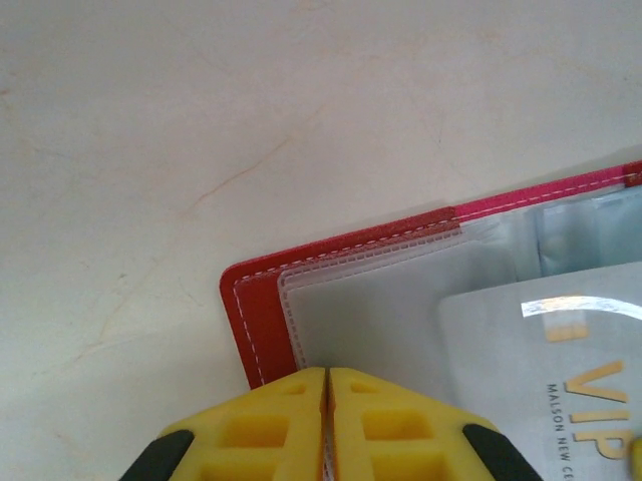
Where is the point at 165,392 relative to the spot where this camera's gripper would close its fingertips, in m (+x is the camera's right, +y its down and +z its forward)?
(-0.039, 0.002, 0.001)

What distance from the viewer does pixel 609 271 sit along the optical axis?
3.63 inches

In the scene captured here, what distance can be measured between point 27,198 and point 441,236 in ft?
0.306

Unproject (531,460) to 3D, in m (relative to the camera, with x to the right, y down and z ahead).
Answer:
(0.052, 0.054, 0.096)

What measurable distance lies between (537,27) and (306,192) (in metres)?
0.066

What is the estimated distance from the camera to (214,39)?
0.084 metres

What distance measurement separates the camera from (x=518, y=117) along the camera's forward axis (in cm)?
9.3

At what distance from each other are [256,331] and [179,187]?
37 mm

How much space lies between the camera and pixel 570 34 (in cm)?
9.2

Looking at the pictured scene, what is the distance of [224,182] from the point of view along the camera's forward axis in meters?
0.089

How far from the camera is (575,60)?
9.3 cm

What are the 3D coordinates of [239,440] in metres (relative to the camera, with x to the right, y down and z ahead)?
(-0.014, 0.035, 0.069)

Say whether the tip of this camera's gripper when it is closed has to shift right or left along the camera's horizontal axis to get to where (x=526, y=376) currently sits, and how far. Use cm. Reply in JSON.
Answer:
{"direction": "right", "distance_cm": 4.7}

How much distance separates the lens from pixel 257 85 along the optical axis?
0.283 ft

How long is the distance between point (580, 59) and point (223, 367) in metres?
0.113

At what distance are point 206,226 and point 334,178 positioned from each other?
0.031 m

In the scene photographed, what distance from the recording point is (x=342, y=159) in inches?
3.57

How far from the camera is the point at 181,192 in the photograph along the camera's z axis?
8.8cm

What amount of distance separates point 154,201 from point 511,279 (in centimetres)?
8.5

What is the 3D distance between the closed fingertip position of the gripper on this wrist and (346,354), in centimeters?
0.9

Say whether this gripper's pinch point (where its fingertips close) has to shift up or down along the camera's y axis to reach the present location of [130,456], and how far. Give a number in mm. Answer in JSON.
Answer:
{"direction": "down", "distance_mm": 18}

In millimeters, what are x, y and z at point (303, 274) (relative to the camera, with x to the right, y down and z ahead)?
(-4, 8, 91)
